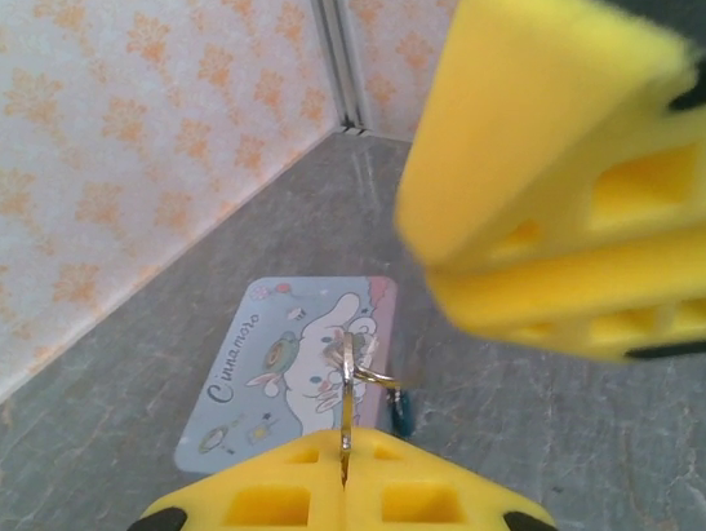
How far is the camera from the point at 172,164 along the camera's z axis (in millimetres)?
617

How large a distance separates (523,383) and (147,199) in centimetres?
46.4

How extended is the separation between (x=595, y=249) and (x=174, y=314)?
0.523 m

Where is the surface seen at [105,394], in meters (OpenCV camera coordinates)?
(-0.237, 0.123, 0.474)

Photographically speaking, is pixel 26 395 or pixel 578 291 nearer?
pixel 578 291

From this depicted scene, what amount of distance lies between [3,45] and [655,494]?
24.63 inches

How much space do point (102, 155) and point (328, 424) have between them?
409 millimetres

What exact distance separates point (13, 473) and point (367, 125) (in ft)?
2.176

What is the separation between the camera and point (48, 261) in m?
0.528

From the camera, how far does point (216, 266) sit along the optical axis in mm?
588

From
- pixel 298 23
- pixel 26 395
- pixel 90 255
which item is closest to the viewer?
pixel 26 395

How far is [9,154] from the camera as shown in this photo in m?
0.475

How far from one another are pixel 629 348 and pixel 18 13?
56.4cm

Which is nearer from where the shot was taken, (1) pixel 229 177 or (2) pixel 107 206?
(2) pixel 107 206

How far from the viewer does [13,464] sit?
0.434 metres

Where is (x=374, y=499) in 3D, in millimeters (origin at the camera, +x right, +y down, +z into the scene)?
(3, 31, 68)

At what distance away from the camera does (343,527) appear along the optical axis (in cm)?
6.0

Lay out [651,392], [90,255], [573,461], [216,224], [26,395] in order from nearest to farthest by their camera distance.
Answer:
1. [573,461]
2. [651,392]
3. [26,395]
4. [90,255]
5. [216,224]

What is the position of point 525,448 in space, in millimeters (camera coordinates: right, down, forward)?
(122, 129, 359)

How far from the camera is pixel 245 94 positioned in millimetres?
679

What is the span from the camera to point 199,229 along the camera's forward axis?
26.00 inches

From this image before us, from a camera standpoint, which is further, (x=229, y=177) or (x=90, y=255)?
(x=229, y=177)

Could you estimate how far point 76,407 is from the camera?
1.537ft
